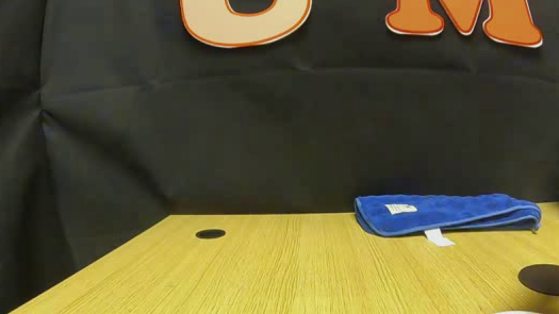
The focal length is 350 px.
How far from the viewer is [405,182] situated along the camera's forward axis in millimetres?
662

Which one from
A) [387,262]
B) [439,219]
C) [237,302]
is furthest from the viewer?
[439,219]

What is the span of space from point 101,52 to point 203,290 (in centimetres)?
57.9

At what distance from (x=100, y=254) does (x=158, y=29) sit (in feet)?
1.923

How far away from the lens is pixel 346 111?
0.650 meters

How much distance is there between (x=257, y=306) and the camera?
0.329 metres

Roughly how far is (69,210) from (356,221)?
0.615m

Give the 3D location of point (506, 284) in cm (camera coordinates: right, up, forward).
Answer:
(28.7, -16.5, 32.5)

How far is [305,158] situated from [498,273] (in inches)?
17.15

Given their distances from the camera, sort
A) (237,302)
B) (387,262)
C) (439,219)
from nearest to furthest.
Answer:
(237,302)
(387,262)
(439,219)

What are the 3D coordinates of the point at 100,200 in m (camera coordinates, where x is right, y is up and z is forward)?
(-0.390, -0.102, 0.666)

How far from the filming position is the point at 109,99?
637 millimetres

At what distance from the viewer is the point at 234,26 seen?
2.084 feet

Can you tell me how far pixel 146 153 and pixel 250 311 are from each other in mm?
483

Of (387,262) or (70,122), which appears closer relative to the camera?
(387,262)

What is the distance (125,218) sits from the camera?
69.0cm

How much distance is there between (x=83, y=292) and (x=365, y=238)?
0.442 m

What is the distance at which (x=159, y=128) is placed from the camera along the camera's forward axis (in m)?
0.675

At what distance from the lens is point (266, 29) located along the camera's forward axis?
0.633 metres

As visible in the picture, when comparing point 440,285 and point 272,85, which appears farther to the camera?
point 272,85

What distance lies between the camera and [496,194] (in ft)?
2.033

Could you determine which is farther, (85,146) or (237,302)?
(85,146)

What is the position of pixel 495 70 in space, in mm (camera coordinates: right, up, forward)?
(445, 211, 578)
